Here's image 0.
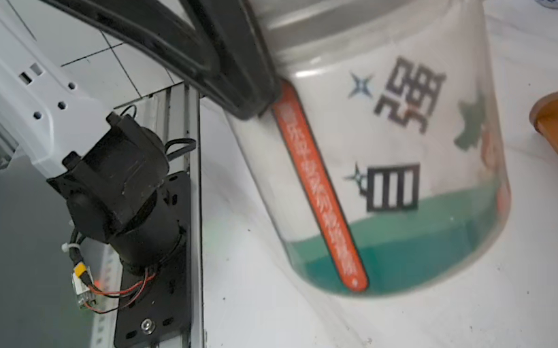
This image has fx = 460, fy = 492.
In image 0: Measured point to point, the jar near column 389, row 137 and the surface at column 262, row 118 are 2.9 centimeters apart.
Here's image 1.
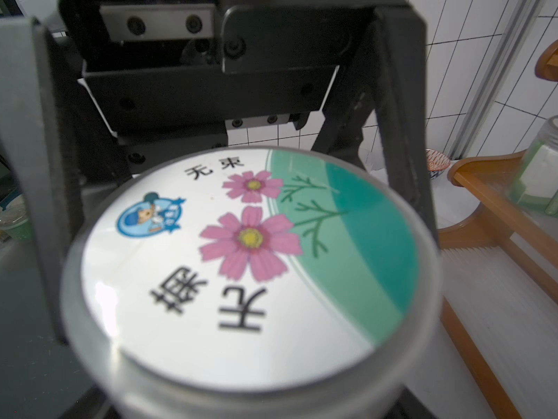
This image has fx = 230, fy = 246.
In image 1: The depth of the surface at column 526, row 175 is 32.3 centimeters.
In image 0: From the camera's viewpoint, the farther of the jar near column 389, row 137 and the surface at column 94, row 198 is the surface at column 94, row 198.
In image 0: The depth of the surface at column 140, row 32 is 11.9 centimeters.
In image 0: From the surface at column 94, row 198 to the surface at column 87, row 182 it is 1.8 centimeters.
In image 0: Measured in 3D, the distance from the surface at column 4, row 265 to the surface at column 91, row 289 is 16.4 centimeters.
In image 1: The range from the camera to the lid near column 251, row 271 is 5.2 centimeters.
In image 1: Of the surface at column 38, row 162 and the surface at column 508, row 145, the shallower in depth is the surface at column 38, row 162.
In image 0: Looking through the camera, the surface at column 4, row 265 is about 56.7 centimeters away.
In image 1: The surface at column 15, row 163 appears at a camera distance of 5.3 centimeters.
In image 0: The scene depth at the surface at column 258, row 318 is 41.4 centimeters.
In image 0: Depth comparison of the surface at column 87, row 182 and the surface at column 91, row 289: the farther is the surface at column 91, row 289.
